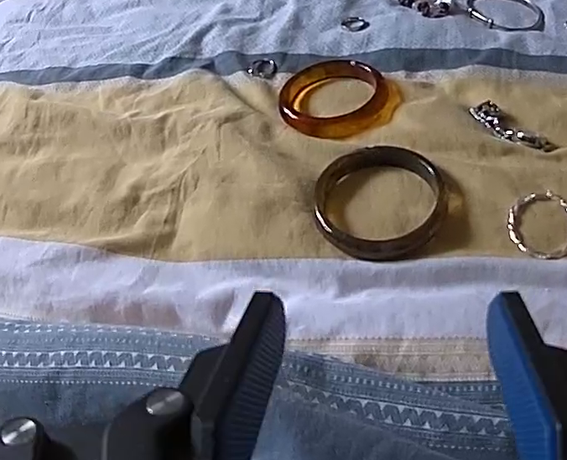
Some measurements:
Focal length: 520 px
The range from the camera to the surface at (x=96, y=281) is 28 centimetres.
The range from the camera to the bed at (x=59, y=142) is 38 centimetres.
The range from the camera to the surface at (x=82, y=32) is 49 centimetres.
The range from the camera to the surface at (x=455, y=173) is 28 centimetres.
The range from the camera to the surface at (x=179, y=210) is 31 centimetres.
